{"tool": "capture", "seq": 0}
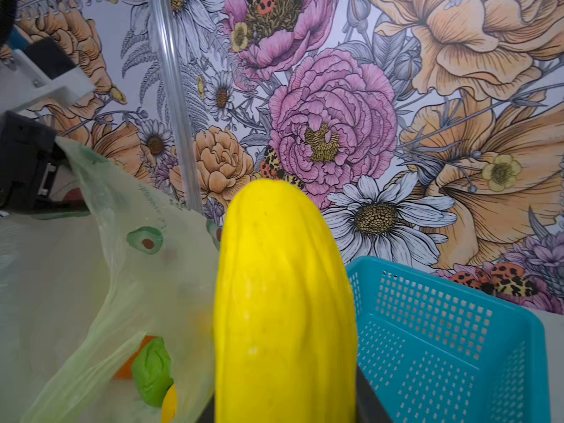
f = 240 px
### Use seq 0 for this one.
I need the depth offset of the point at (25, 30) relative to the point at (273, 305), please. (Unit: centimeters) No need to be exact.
46

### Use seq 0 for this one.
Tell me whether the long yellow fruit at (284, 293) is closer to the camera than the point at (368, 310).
Yep

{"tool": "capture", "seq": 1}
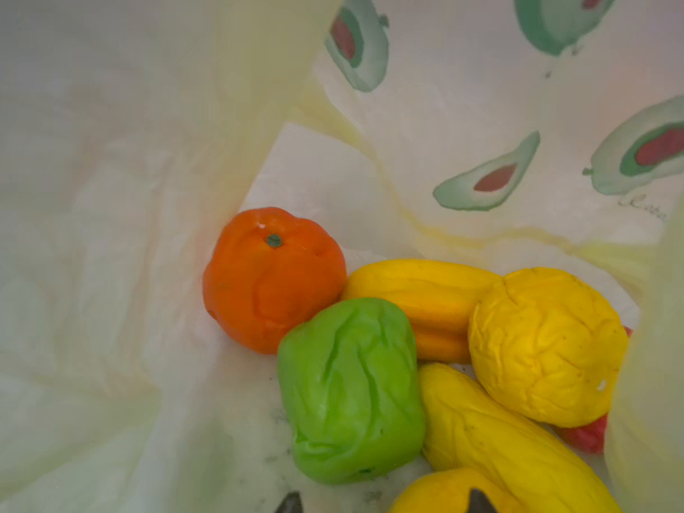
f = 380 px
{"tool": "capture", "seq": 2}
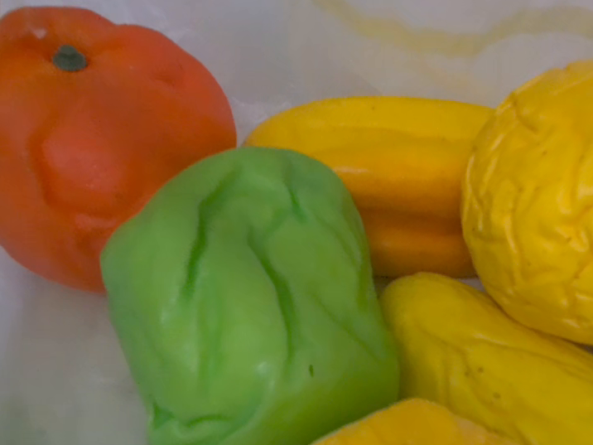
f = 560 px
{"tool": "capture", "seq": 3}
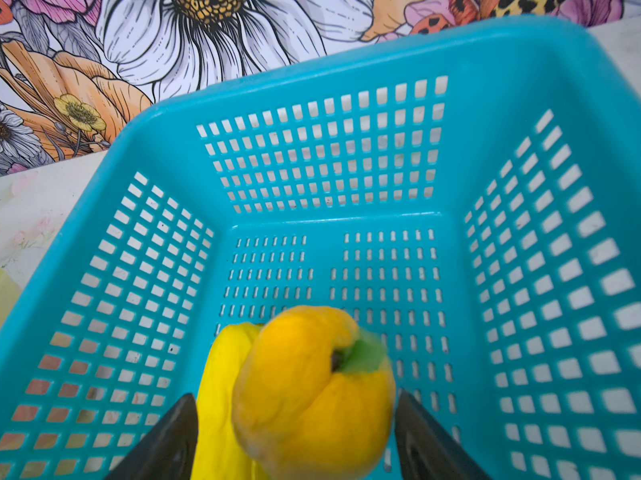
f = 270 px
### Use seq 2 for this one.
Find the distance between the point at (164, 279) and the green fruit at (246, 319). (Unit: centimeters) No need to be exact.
2

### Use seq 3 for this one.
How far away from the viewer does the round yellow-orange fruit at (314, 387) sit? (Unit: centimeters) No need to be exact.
8

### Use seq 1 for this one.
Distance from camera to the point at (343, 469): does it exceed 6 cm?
Yep

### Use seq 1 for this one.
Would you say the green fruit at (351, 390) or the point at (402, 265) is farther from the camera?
point at (402, 265)

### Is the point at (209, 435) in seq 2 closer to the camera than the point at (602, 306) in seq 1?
Yep

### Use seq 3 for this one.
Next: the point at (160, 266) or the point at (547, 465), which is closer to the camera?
point at (547, 465)

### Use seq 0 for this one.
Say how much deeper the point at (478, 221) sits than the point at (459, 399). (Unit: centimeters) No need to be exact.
18

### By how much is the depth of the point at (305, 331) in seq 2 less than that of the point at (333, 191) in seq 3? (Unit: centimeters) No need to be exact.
10

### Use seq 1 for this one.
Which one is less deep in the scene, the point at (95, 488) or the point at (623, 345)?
point at (623, 345)

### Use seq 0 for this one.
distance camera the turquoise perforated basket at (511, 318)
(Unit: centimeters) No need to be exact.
30

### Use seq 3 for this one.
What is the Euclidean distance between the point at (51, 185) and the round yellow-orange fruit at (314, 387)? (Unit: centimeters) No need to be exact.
52

